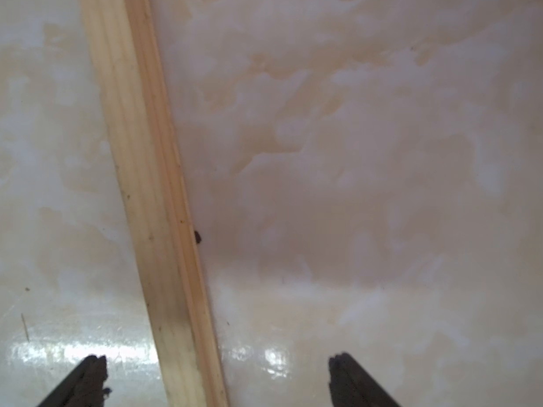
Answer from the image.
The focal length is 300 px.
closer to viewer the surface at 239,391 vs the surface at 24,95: The surface at 24,95
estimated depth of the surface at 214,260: 0.119 m
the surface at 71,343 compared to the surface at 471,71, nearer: The surface at 71,343
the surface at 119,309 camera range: 0.113 m
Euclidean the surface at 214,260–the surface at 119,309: 0.044 m
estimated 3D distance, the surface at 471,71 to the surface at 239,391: 0.155 m
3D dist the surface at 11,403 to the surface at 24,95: 0.121 m
